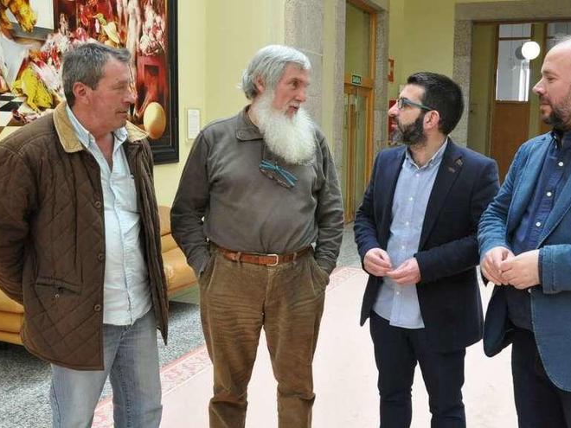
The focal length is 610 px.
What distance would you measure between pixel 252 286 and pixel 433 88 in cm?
98

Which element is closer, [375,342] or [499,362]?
[375,342]

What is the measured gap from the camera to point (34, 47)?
175 inches

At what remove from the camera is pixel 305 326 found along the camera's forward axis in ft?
7.71

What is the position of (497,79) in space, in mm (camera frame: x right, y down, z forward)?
(5031, -3200, 14295)

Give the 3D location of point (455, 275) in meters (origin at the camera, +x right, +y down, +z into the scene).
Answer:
(0.63, 0.23, 2.24)

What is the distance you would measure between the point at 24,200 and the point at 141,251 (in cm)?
41

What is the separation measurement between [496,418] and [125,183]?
7.32 ft

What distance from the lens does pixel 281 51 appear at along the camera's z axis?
2270mm

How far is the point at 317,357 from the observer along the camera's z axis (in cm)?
398

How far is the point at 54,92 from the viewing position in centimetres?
463

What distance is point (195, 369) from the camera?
3.75 metres

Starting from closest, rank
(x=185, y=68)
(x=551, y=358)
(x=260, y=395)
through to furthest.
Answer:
(x=551, y=358) < (x=260, y=395) < (x=185, y=68)

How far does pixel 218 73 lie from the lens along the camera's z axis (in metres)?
6.34

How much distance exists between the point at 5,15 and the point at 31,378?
2.36 m

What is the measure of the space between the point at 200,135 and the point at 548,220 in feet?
4.19

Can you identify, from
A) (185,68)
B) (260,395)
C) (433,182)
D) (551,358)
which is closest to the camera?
(551,358)

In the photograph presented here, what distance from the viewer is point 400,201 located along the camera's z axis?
2297 millimetres

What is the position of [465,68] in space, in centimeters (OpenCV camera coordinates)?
(298, -240, 999)

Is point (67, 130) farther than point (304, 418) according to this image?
No

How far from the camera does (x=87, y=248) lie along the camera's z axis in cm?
189

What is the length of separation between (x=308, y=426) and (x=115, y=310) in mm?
958

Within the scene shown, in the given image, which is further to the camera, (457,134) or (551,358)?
(457,134)
